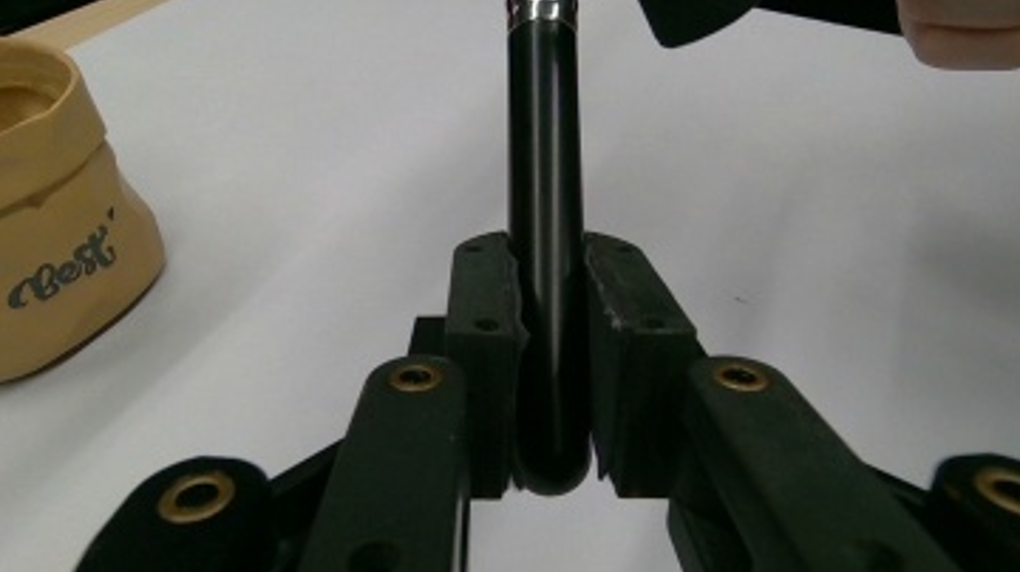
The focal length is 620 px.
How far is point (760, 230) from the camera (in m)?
0.260
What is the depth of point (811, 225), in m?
0.264
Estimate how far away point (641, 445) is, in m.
0.082
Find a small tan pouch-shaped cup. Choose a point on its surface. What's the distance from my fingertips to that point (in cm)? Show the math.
Where the fingertips would meet: at (557, 321), depth ~ 11.2 cm
Small tan pouch-shaped cup: at (32, 247), depth ~ 17.2 cm
Forward = object depth - fingertip depth = 17.2 - 11.2 = 6.0 cm
Right of the fingertips ~ -14.3 cm
Down from the fingertips ~ -1.7 cm
Distance = sqrt(forward**2 + right**2 + down**2) = sqrt(6.0**2 + (-14.3)**2 + (-1.7)**2) = 15.6 cm
